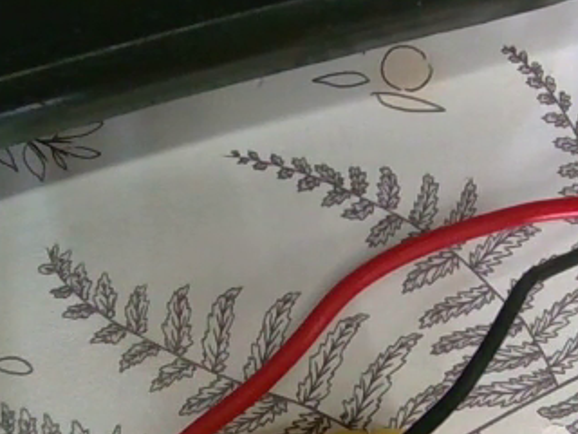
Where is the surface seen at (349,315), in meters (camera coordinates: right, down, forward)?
(0.009, 0.014, 0.098)

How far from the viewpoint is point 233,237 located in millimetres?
99

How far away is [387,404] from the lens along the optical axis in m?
0.096

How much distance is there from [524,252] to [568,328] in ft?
0.041

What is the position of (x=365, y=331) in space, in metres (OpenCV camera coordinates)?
(0.011, 0.016, 0.097)

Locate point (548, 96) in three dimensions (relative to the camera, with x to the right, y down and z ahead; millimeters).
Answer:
(39, -18, 102)

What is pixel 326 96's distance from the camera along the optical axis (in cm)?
10.2

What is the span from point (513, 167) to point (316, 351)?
3.9 cm

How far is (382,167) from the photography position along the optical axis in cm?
10.0

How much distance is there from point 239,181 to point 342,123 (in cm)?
1.7

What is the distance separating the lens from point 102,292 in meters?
0.098

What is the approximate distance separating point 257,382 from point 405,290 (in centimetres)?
2.4

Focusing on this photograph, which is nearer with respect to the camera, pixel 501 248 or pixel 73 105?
pixel 73 105

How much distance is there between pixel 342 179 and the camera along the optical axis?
0.100 m

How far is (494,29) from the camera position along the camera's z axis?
0.338ft

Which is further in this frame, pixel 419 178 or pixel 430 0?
pixel 419 178

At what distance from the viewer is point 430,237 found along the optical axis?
9.8cm

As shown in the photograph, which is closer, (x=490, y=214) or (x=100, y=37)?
(x=100, y=37)

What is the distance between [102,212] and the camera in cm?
9.9

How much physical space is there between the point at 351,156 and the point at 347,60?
1.4 centimetres

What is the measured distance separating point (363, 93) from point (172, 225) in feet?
0.108
